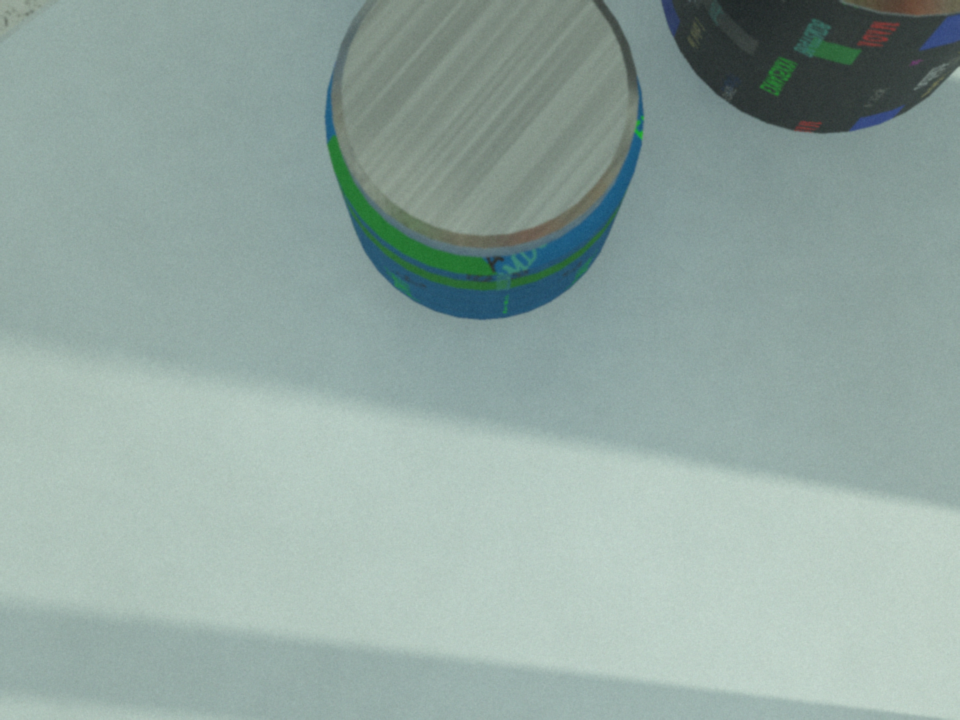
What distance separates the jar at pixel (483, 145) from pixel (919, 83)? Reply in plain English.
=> Roughly 10.8 centimetres.
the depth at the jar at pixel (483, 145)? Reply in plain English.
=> Close to 37.7 centimetres.
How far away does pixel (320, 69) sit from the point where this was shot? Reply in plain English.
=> 47.7 centimetres.
